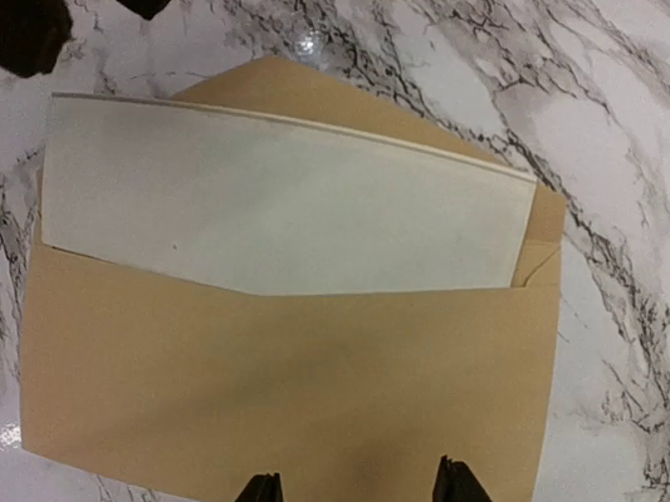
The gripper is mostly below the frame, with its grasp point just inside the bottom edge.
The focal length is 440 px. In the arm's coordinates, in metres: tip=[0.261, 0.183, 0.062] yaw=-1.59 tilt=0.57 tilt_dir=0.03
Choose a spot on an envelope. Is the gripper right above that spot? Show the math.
Envelope: pixel (170, 384)
Going straight down, the gripper lands at: (351, 437)
Error right in the picture ≈ -0.068 m
Error up in the picture ≈ 0.018 m
Picture right, in the arm's axes = (cos(yaw), sin(yaw)) = (cos(-1.59), sin(-1.59)) = (-0.019, -1.000)
Picture up, in the arm's axes = (-sin(yaw), cos(yaw)) = (1.000, -0.019)
Move = error right · picture right + error up · picture up = -0.068 · (-0.019, -1.000) + 0.018 · (1.000, -0.019) = (0.019, 0.068) m
Target = tip + move = (0.261, 0.183) + (0.019, 0.068) = (0.280, 0.251) m
Distance to move = √(0.019² + 0.068²) = 0.071 m
Lined up (within 0.02 m)? 0.071 ≥ 0.02, so no
